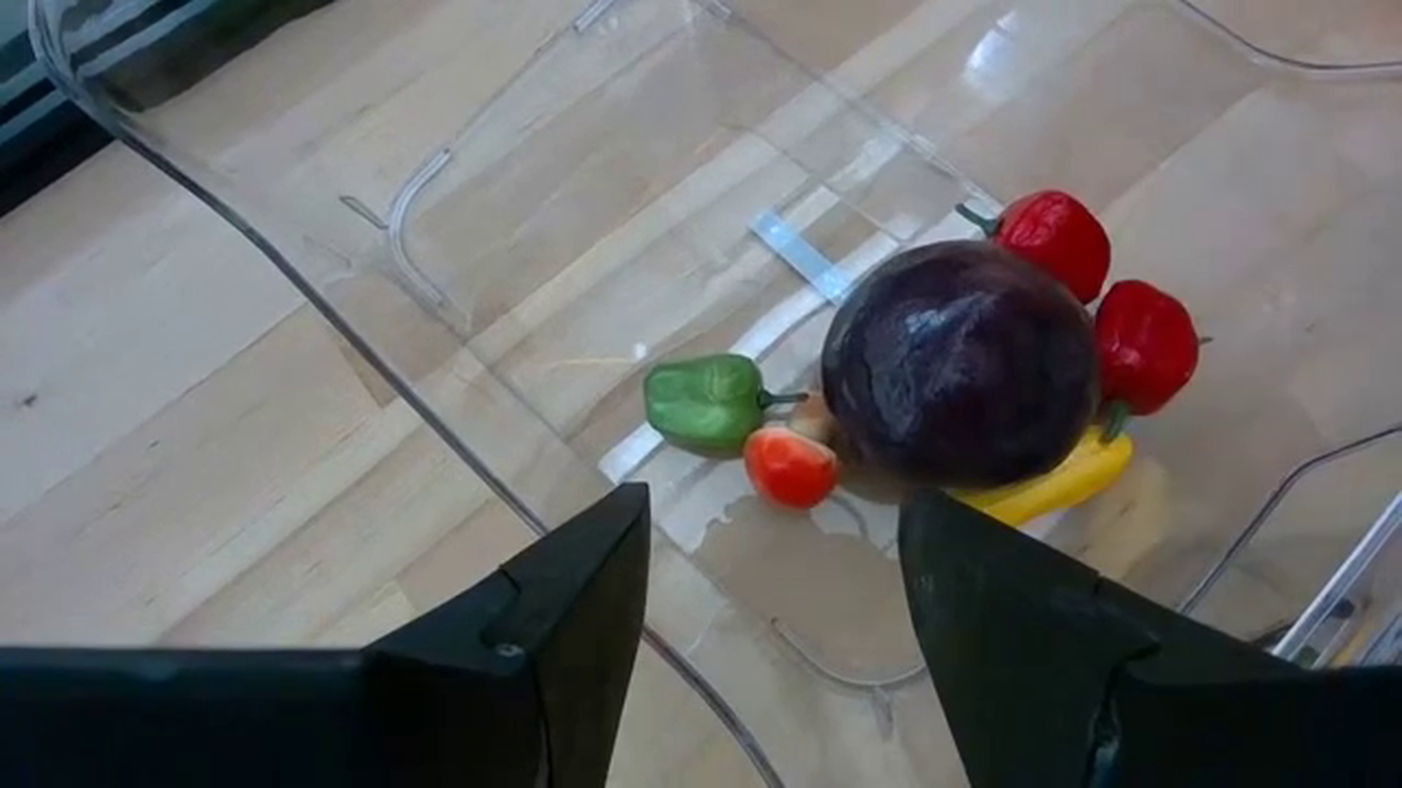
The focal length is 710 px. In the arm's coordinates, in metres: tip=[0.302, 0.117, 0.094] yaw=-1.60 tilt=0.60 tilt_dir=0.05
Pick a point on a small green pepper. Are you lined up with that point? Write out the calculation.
Small green pepper: pixel (706, 403)
Where the gripper would land if it went straight down: (763, 552)
Error right in the picture: about -0.016 m
Error up in the picture: about 0.040 m
Picture right, in the arm's axes = (cos(yaw), sin(yaw)) = (cos(-1.60), sin(-1.60)) = (-0.029, -1.000)
Picture up, in the arm's axes = (-sin(yaw), cos(yaw)) = (1.000, -0.029)
Move = error right * picture right + error up * picture up = -0.016 * (-0.029, -1.000) + 0.040 * (1.000, -0.029) = (0.040, 0.015) m
Goal = tip + move = (0.302, 0.117) + (0.040, 0.015) = (0.342, 0.132) m
Length of the move = sqrt(0.040^2 + 0.015^2) = 0.043 m
Lined up (within 0.02 m)? 0.043 >= 0.02, so no
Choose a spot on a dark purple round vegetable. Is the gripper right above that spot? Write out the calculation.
Dark purple round vegetable: pixel (960, 364)
Where the gripper would land if it went straight down: (763, 552)
Error right in the picture: about 0.045 m
Error up in the picture: about 0.040 m
Picture right, in the arm's axes = (cos(yaw), sin(yaw)) = (cos(-1.60), sin(-1.60)) = (-0.029, -1.000)
Picture up, in the arm's axes = (-sin(yaw), cos(yaw)) = (1.000, -0.029)
Move = error right * picture right + error up * picture up = 0.045 * (-0.029, -1.000) + 0.040 * (1.000, -0.029) = (0.039, -0.046) m
Goal = tip + move = (0.302, 0.117) + (0.039, -0.046) = (0.341, 0.071) m
Length of the move = sqrt(0.039^2 + (-0.046)^2) = 0.060 m
Lined up (within 0.02 m)? 0.060 >= 0.02, so no
